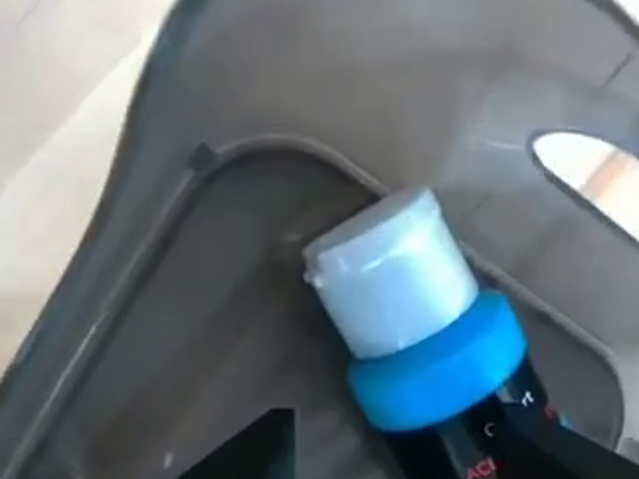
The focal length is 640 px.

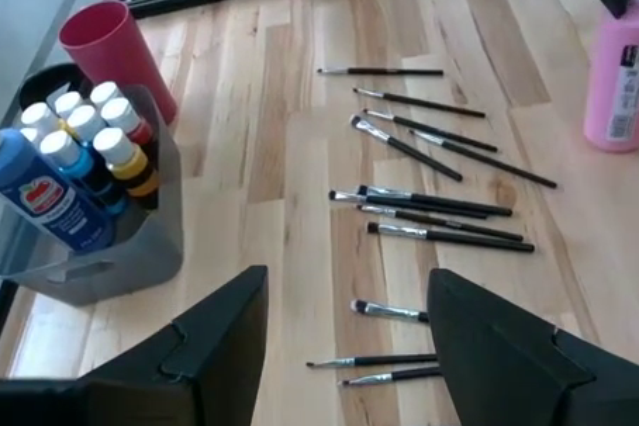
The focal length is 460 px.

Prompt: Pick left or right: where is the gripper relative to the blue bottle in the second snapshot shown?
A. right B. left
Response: A

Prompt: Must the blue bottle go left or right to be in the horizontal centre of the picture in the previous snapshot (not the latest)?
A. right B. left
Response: B

